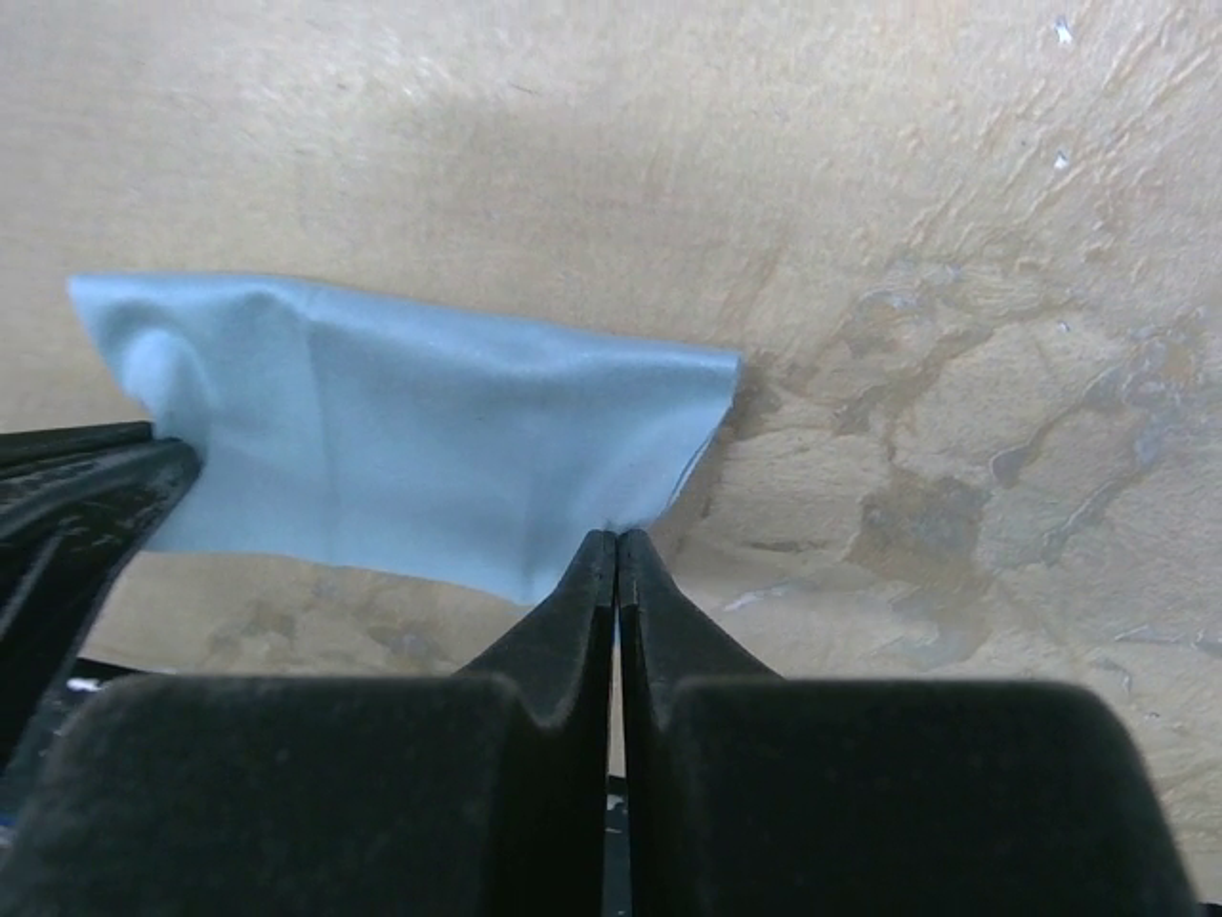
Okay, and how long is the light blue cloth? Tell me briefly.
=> End to end, the light blue cloth spans about 4.6 inches.
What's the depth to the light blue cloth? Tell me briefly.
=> Seen from the camera, the light blue cloth lies at a depth of 6.4 inches.
